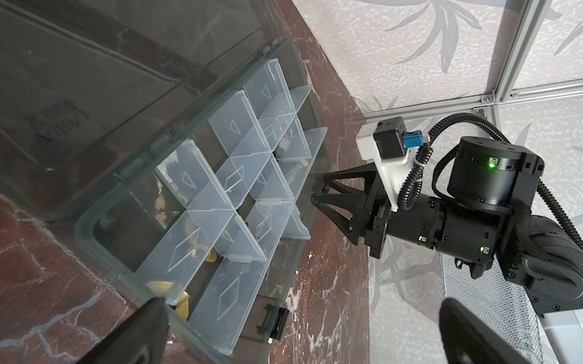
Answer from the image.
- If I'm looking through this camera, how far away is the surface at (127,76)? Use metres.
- 0.203 metres
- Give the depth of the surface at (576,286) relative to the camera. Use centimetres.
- 23.2 centimetres
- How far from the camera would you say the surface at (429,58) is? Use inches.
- 24.2 inches
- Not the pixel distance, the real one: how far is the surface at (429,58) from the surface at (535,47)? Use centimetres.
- 21.7 centimetres
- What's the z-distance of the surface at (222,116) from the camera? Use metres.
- 0.257 metres
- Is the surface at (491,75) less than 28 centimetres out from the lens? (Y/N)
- N
